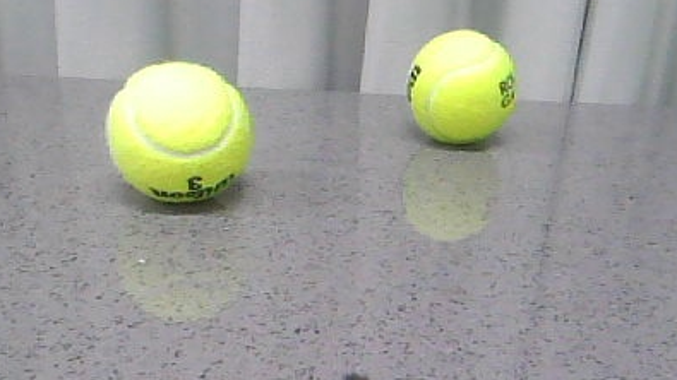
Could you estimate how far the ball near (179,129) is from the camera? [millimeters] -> 374 millimeters
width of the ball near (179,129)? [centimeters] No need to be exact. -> 7 centimeters
